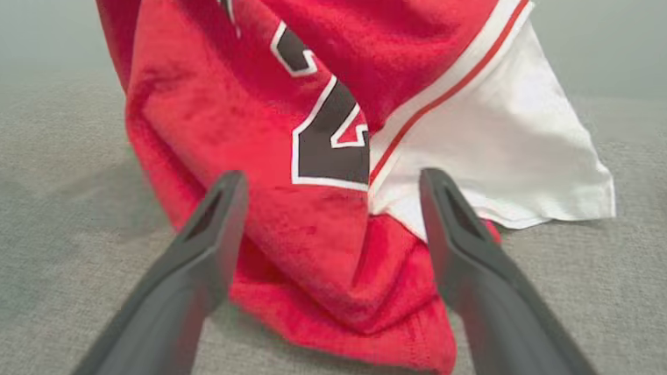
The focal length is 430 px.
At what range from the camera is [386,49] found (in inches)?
7.83

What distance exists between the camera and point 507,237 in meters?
0.239

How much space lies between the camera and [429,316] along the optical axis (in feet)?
0.632

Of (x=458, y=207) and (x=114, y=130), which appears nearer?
(x=458, y=207)

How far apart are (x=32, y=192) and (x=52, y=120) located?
0.349ft

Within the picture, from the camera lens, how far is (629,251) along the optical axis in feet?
0.756

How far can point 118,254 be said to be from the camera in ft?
0.772

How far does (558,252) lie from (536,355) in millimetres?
187

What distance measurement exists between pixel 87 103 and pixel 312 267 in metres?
0.313

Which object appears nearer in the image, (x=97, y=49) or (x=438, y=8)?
(x=438, y=8)

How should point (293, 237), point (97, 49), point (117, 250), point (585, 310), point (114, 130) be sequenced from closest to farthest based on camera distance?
1. point (293, 237)
2. point (585, 310)
3. point (117, 250)
4. point (114, 130)
5. point (97, 49)

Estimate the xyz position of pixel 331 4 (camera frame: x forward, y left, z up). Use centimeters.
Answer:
(19.8, 0.1, 8.7)

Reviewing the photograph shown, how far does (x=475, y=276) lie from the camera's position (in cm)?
8.0

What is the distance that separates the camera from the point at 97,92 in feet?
1.312

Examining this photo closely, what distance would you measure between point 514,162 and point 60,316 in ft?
0.795

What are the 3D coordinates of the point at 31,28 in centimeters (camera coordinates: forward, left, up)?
(80.1, 59.9, 31.5)

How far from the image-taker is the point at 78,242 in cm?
24.3

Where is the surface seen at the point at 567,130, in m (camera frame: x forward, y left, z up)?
(0.219, -0.118, 0.029)

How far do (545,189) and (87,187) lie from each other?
28.0 centimetres

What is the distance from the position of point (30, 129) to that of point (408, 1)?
0.327m

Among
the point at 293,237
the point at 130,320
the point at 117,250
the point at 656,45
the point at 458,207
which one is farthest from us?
the point at 656,45

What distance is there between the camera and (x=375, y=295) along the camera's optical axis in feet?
0.608
